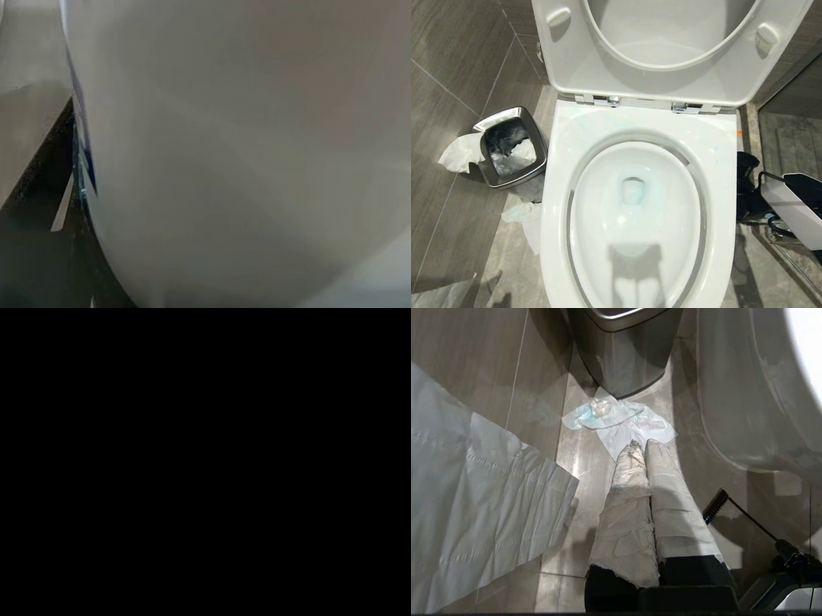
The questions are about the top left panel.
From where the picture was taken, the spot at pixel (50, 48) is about 10.8in away.
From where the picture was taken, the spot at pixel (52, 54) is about 10.8in away.
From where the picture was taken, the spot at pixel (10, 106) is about 10.6in away.
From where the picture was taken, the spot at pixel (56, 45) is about 10.8in away.
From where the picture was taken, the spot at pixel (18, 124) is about 10.5in away.
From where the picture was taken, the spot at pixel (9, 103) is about 10.6in away.
